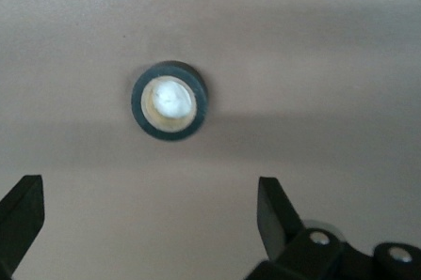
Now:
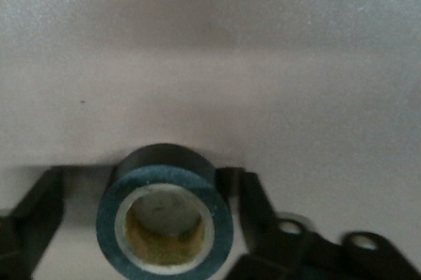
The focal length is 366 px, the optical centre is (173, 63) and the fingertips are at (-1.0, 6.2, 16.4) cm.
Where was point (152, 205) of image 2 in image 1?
[164, 97]
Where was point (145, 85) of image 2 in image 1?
[160, 27]
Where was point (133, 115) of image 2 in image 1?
[154, 43]
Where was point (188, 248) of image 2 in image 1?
[182, 121]
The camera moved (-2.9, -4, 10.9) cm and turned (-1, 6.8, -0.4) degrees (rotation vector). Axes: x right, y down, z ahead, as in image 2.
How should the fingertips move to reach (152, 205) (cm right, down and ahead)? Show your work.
In image 1: (164, 97)
Lens distortion: small
With the camera's turn undone = (164, 97) rotated by (1, -6.8, 0.4) degrees = (120, 91)
Parallax in y = 91 - 205 = -114 px
Pixels from centre = 91 - 63 = 28 px
Depth = (focal length · move down - pixels from centre · move ahead) / parallax = (366 · (-4) - 28 · 10.9) / (-114) = (-1464 - 305.2) / (-114) = -1769.2 / (-114) = 15.5 cm
Right of the camera = (x - centre x) · depth / focal length = (152 - 173) · 15.5 / 366 = -0.9 cm
Down from the camera = (y - centre y) · depth / focal length = (205 - 63) · 15.5 / 366 = 6.0 cm
From the fingertips = (right, down, depth) - fingertips = (-0.9, 6.0, 15.5) - (-1.0, 6.2, 16.4) = (0.1, -0.2, -0.9) cm
Between the fingers? yes
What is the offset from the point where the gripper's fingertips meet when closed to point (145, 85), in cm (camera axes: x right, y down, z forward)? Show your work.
In image 1: (160, 27)
Lens distortion: small
With the camera's turn undone = (160, 27) rotated by (1, -6.8, 0.4) degrees = (116, 20)
Parallax in y = 20 - 85 = -65 px
Pixels from centre = 20 - 63 = -43 px
Depth = (focal length · move down - pixels from centre · move ahead) / parallax = (366 · (-4) - (-43) · 10.9) / (-65) = (-1464 - (-468.7)) / (-65) = -995.3 / (-65) = 15.3 cm
Right of the camera = (x - centre x) · depth / focal length = (145 - 173) · 15.3 / 366 = -1.2 cm
Down from the camera = (y - centre y) · depth / focal length = (85 - 63) · 15.3 / 366 = 0.9 cm
From the fingertips = (right, down, depth) - fingertips = (-1.2, 0.9, 15.3) - (-1.0, 6.2, 16.4) = (-0.2, -5.3, -1.1) cm
Between the fingers? no
